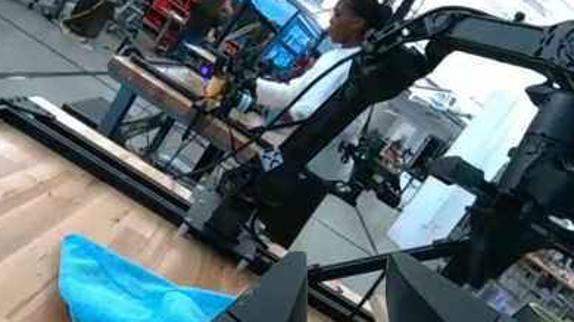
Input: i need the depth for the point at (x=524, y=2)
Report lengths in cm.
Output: ~415.6 cm.
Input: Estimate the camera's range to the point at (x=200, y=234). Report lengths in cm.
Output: ~75.3 cm.
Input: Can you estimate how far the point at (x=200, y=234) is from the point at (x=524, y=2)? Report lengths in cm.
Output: ~433.5 cm.
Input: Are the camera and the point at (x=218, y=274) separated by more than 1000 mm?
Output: No.
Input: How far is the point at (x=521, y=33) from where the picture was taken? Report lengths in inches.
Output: ~20.3 in.
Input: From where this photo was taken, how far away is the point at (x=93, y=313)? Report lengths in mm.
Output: ~424 mm.
